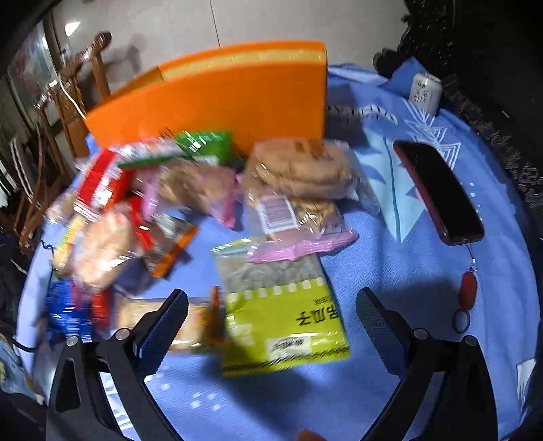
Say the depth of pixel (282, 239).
5.5 inches
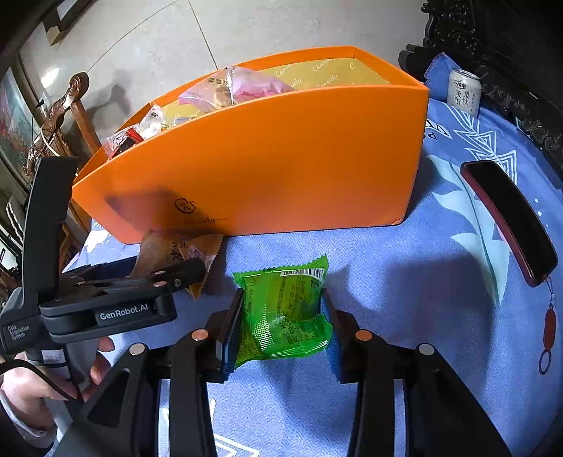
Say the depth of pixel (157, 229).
7.8 inches
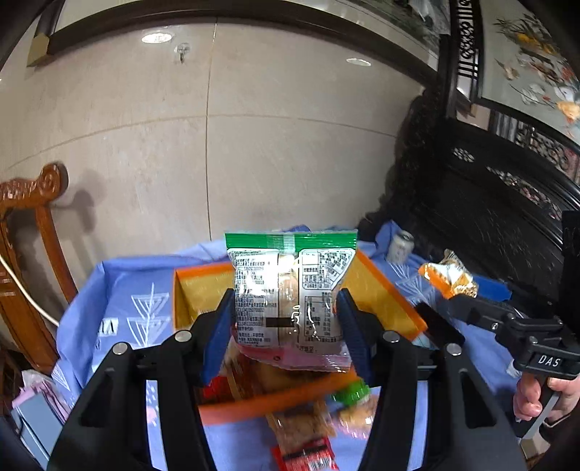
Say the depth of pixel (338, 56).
14.6 inches
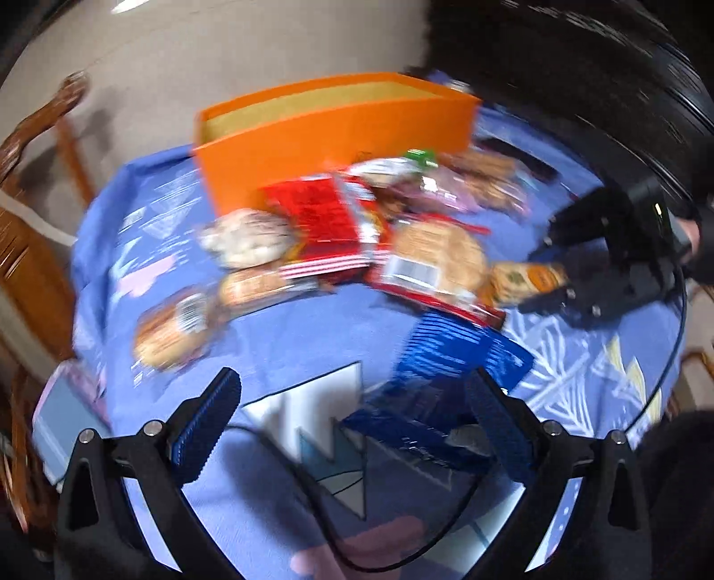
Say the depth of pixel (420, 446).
5.1 inches
